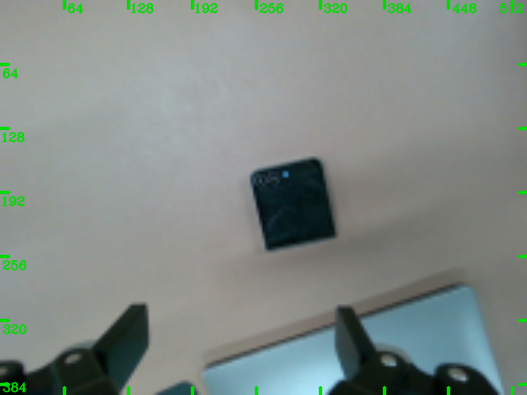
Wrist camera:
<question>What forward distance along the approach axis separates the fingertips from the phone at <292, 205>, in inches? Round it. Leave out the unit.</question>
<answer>6</answer>
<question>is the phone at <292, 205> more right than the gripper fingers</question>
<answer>Yep</answer>
